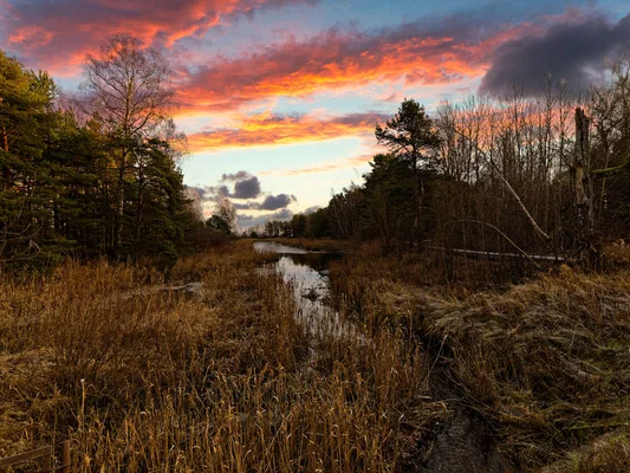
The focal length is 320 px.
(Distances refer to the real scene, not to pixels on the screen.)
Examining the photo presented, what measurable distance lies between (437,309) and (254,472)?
257 inches

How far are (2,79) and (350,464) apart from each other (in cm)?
1442

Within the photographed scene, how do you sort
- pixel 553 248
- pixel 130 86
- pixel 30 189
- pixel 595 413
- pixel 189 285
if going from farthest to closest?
pixel 130 86
pixel 189 285
pixel 30 189
pixel 553 248
pixel 595 413

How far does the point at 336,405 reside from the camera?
13.2 feet

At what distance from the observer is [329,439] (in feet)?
11.8

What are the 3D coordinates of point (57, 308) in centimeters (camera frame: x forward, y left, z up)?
(597, 485, -135)

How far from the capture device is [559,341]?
516 centimetres

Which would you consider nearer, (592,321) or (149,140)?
(592,321)

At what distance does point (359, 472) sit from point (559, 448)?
7.37ft

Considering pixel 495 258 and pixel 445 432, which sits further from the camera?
pixel 495 258

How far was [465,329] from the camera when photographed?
22.8 ft

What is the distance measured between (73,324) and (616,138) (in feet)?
91.6

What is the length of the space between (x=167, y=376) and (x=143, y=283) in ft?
28.2

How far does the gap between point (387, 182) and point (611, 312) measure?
19.5 m

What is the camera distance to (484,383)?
4947 mm

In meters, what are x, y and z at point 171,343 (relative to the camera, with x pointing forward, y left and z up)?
(6.29, 2.83, -2.11)

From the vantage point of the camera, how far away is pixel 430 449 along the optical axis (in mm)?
3939

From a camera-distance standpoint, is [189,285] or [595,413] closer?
[595,413]

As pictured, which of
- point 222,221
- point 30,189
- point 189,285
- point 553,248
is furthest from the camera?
point 222,221

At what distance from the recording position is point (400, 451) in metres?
3.69

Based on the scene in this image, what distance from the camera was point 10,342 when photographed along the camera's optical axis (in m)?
5.22

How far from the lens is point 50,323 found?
5.63m

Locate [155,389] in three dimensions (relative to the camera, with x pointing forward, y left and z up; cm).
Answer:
(502, 252, -241)
